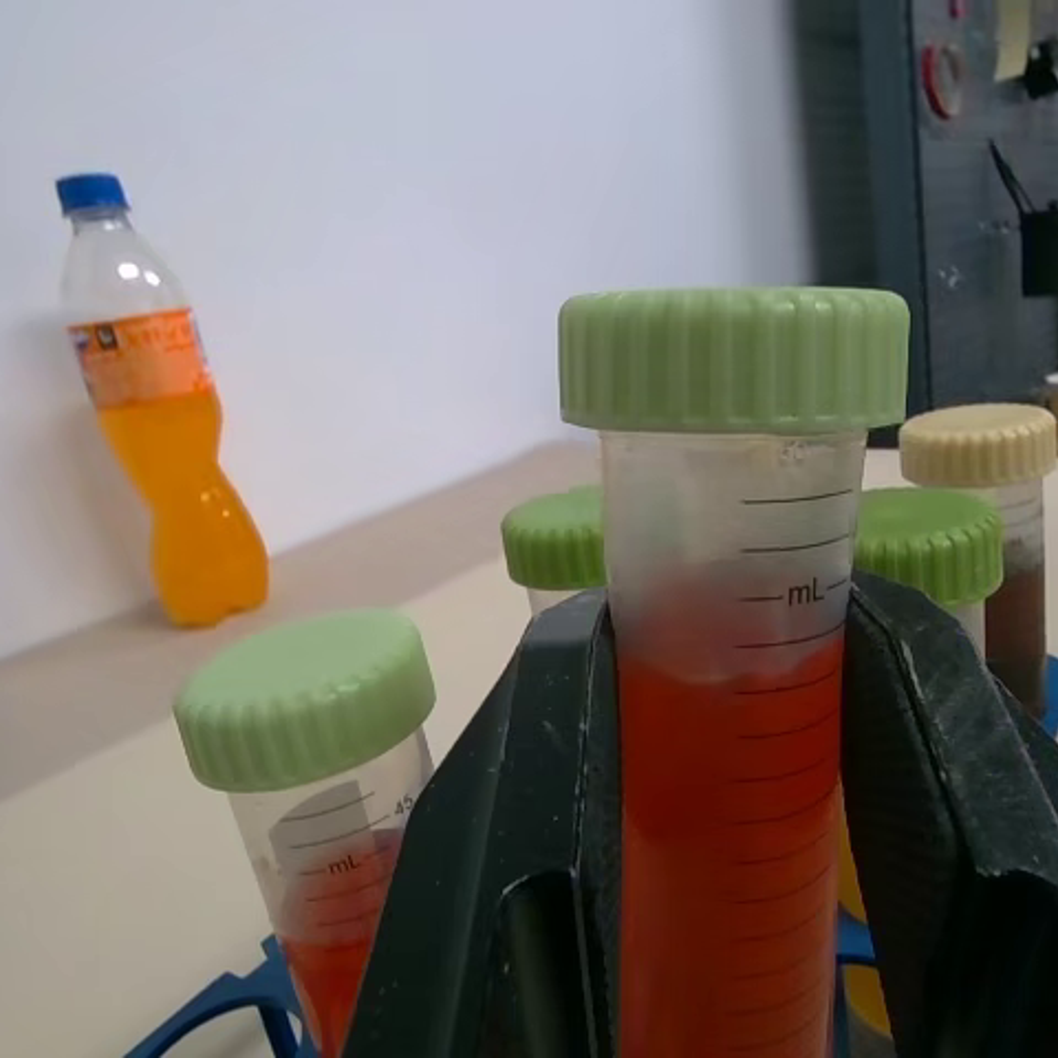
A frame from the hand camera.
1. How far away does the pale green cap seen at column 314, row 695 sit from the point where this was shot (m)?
Maybe 0.115 metres.
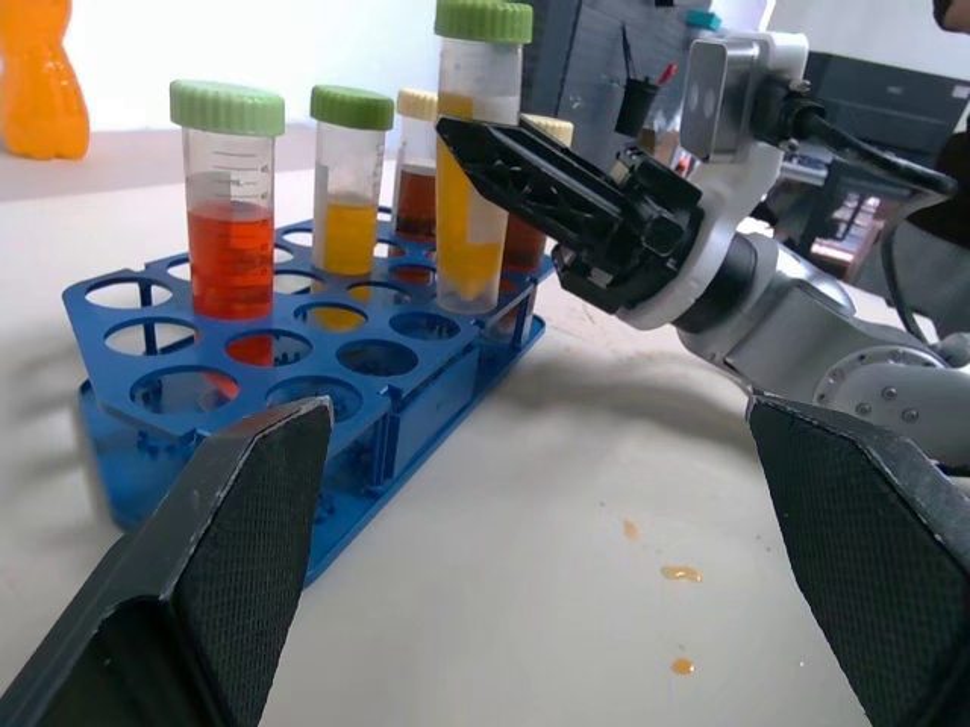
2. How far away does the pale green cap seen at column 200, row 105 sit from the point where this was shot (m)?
Maybe 0.183 metres.
